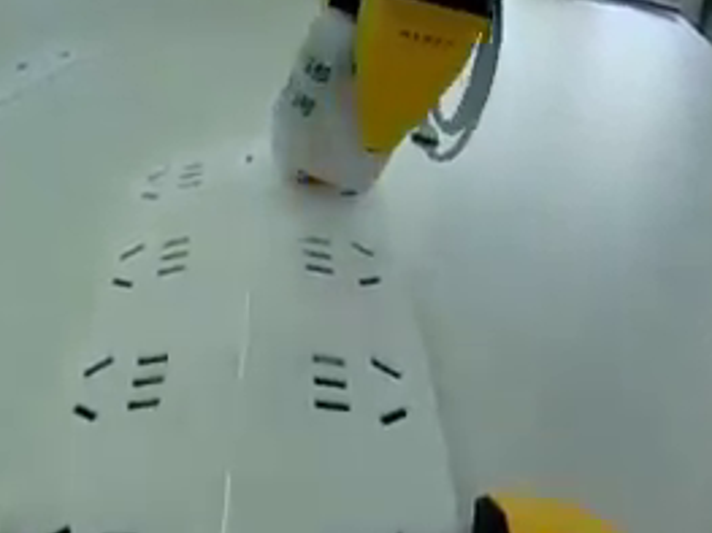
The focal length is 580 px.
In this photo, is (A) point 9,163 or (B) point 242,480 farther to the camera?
(A) point 9,163

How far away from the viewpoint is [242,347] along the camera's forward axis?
0.400 ft

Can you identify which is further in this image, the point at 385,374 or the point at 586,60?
the point at 586,60

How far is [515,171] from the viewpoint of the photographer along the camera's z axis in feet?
0.90

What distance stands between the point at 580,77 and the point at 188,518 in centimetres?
42.9

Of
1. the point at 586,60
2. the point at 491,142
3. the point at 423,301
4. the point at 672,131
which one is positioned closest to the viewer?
the point at 423,301

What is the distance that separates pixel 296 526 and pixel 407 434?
0.104 feet

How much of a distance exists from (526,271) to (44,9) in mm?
589

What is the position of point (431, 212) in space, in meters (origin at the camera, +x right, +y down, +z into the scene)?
(0.032, -0.022, 0.238)

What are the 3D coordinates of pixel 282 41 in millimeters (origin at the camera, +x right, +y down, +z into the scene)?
(-51, -173, 418)

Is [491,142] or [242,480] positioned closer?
[242,480]

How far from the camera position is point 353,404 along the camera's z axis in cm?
11.5

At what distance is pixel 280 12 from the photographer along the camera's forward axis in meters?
0.50

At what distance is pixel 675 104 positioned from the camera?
39.5 centimetres

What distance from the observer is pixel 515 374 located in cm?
17.0

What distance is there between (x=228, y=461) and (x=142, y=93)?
288mm

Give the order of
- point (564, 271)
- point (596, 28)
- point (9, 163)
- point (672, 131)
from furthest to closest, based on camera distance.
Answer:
point (596, 28), point (672, 131), point (9, 163), point (564, 271)

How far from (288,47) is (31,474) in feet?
1.17

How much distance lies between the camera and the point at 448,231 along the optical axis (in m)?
0.23

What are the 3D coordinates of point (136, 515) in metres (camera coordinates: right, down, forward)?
(-0.036, 0.044, 0.088)

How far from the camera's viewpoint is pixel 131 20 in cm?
46.8

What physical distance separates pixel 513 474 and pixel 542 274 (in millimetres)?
90

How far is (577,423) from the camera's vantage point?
0.514 feet
